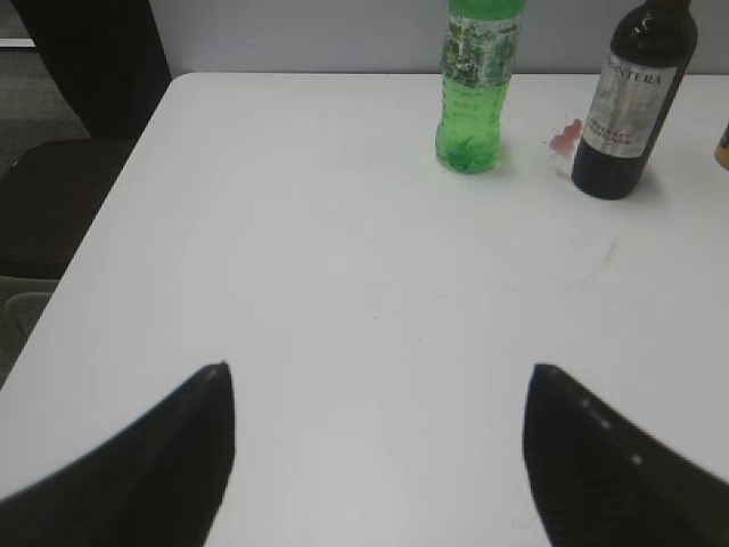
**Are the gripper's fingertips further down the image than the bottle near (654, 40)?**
Yes.

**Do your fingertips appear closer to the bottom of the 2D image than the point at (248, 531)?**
No.

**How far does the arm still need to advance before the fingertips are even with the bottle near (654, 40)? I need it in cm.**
32.6 cm ahead.

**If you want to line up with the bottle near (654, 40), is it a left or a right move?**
Right, as far as I can tell.

